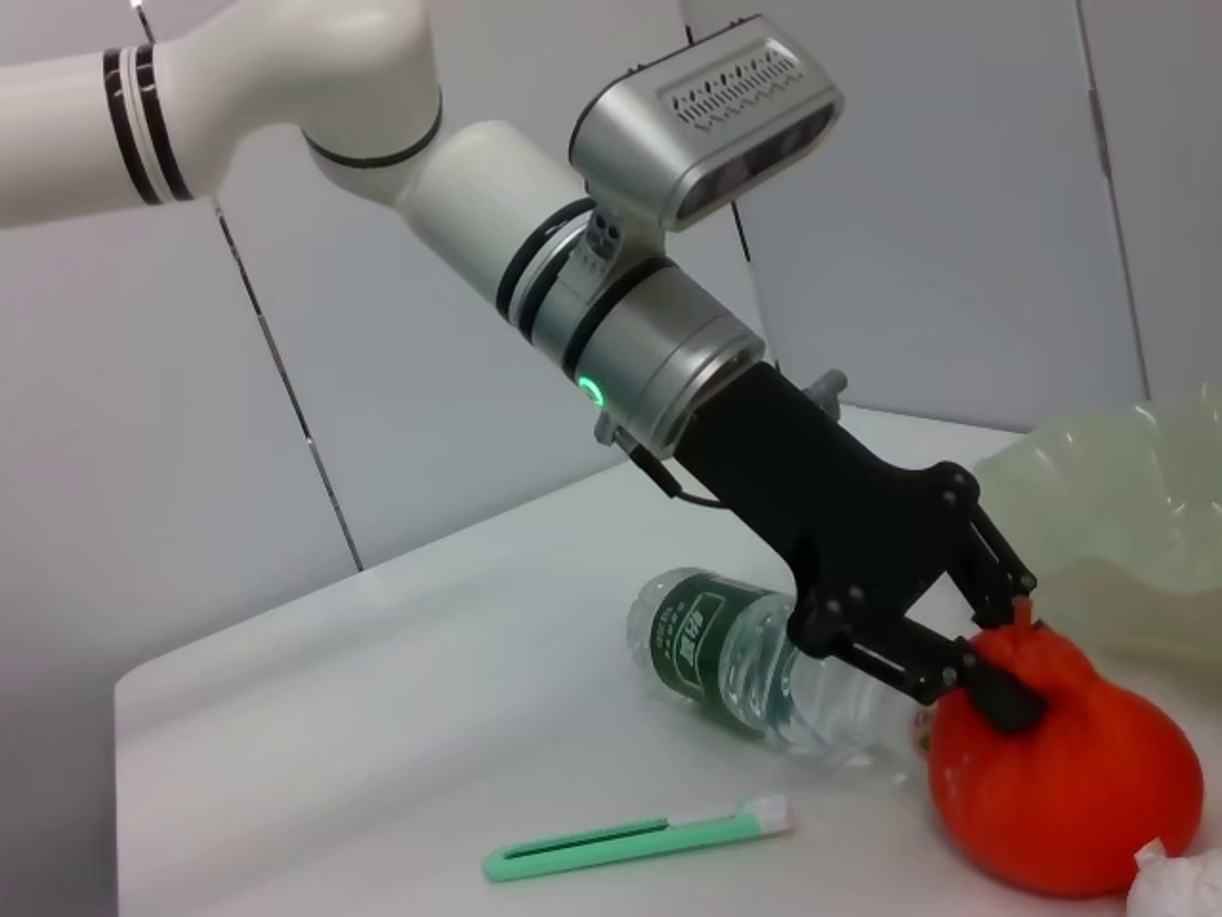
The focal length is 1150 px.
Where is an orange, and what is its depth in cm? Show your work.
Location: (1070, 774)
Edge pixels: (985, 872), (1123, 687)
Apparent span = √((1123 − 985)² + (872 − 687)²) = 231 px
Physical span ≈ 7.5 cm
Depth = focal length × physical span / apparent span = 1150 × 7.5 / 231 = 37.3 cm
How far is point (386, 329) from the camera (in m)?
0.926
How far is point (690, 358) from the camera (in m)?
0.398
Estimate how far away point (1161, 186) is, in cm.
62.0
